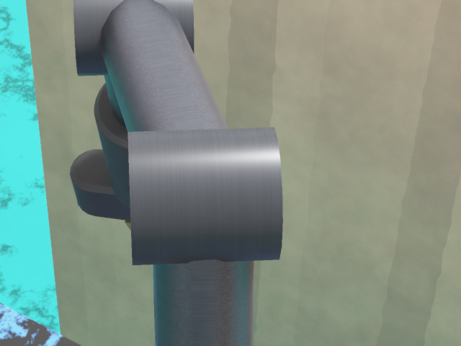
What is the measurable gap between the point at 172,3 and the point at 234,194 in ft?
0.603

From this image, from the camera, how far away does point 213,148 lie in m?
0.560

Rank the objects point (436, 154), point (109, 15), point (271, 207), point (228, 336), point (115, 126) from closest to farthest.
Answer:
point (271, 207), point (228, 336), point (109, 15), point (115, 126), point (436, 154)

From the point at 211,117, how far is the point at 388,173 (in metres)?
0.513

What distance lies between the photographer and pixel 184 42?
67.5cm

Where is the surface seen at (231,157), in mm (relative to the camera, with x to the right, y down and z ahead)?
(0, -6, 557)

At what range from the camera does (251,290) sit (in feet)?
1.959

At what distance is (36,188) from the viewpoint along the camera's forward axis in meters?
2.091

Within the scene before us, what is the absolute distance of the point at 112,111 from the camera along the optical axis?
0.783 m

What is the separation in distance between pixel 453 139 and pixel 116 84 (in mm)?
434

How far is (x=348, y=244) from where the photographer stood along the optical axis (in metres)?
1.181

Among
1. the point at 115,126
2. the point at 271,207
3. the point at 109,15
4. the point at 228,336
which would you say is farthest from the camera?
the point at 115,126

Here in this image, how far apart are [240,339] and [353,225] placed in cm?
57.4

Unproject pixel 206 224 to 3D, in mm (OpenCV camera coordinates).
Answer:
(-10, 21, 553)

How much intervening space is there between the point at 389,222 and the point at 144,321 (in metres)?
0.400

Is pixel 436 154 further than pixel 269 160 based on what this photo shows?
Yes

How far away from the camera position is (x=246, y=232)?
55.7cm

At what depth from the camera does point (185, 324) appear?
1.923 feet

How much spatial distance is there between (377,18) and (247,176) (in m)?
0.466

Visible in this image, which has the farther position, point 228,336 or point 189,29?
point 189,29

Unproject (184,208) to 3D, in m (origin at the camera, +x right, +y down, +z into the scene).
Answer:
(-0.018, 0.014, 0.551)

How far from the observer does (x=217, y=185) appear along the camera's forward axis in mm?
552
